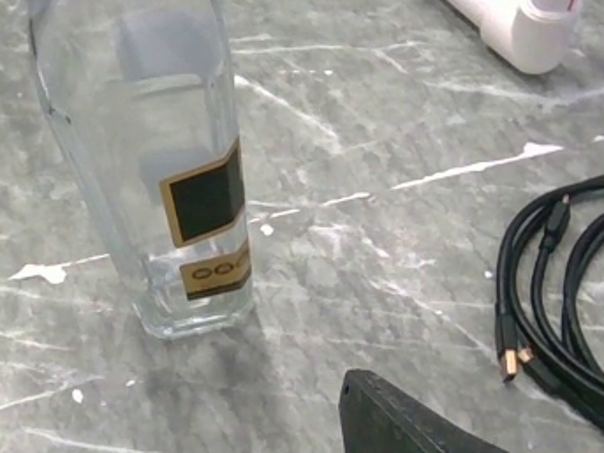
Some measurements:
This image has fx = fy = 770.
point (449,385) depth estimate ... 39.1 centimeters
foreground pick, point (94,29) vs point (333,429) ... Point (94,29)
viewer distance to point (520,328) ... 40.0 centimeters
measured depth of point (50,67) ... 25.7 centimeters
